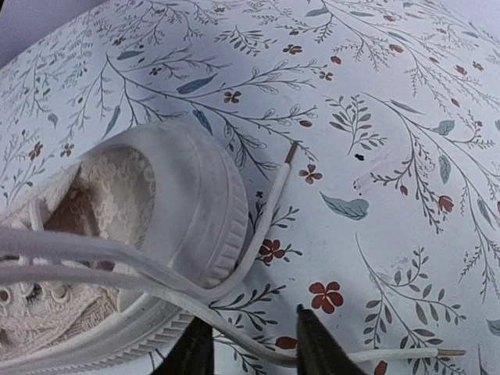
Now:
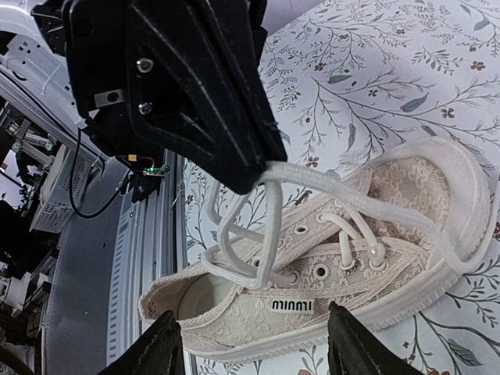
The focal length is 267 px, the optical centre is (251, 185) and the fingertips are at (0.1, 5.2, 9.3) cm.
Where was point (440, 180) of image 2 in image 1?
[148, 183]
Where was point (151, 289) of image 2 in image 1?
out of view
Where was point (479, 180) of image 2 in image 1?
[212, 185]
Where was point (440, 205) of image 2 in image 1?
[140, 221]
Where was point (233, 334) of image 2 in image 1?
out of view
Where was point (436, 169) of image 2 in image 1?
[147, 166]
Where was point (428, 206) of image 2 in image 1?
[134, 219]
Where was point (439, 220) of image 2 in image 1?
[134, 243]
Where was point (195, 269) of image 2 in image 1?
out of view
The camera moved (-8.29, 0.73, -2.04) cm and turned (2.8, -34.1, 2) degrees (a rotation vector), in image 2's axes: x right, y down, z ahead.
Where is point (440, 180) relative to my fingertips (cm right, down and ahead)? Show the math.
Match in image 1: (148, 183)
Lens distortion: too large to triangulate
Depth ~ 12.2 cm
Right of the camera ~ 10.5 cm
Down from the camera ~ -0.3 cm
From the fingertips = (right, down, depth) - fingertips = (10.5, -0.3, 12.2) - (0.1, 5.2, 9.3) = (10.4, -5.5, 2.9) cm
Would closing now pinch that exact spot? no
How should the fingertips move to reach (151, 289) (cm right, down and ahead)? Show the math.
Match in image 1: out of view, so can't triangulate
Depth ~ 16.1 cm
Right of the camera ~ -6.7 cm
Down from the camera ~ 6.9 cm
From the fingertips = (right, down, depth) - fingertips = (-6.7, 6.9, 16.1) - (0.1, 5.2, 9.3) = (-6.8, 1.7, 6.8) cm
Would closing now pinch that exact spot? no
